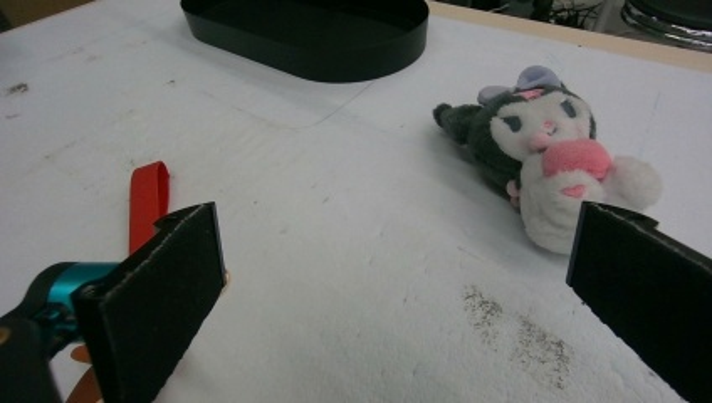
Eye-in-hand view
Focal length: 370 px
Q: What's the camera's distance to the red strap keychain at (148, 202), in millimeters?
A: About 219 mm from the camera.
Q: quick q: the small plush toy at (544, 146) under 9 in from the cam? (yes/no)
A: yes
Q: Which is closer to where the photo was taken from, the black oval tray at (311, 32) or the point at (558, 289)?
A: the point at (558, 289)
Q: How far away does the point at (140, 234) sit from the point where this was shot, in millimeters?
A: That's 205 mm.
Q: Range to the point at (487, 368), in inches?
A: 6.1 in.
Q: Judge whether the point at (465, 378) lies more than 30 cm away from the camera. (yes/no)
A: no
